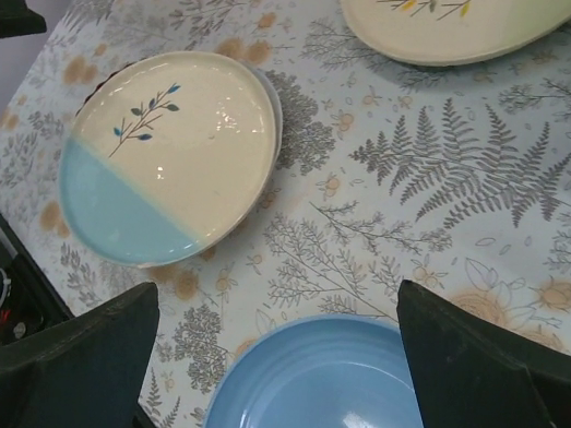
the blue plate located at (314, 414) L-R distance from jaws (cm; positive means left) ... -2.4
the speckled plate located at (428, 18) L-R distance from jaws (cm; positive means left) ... -11.2
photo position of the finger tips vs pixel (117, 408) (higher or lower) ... higher
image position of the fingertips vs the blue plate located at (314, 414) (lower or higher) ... higher
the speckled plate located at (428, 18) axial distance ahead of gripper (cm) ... 25.6
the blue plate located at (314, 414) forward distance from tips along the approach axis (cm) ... 1.3
